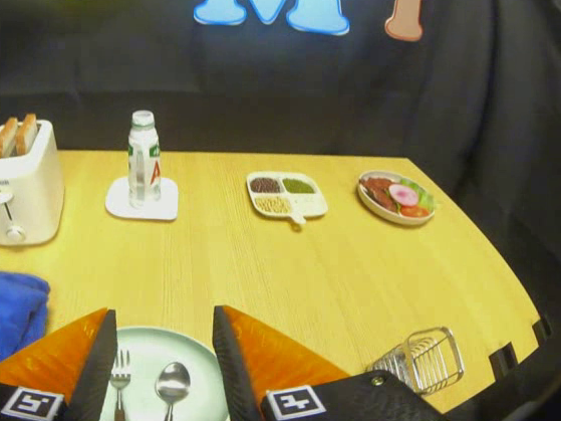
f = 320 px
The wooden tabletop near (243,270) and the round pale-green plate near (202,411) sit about 25 cm from each other.
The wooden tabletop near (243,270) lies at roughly 49 cm from the camera.
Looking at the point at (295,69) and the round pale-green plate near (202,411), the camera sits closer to the round pale-green plate near (202,411).
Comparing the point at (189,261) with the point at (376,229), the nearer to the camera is the point at (189,261).
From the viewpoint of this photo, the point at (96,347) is 10 cm away.
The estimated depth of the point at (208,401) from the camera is 29 cm.
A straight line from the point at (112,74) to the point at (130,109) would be 10 cm long.
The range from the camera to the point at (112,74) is 57 cm.
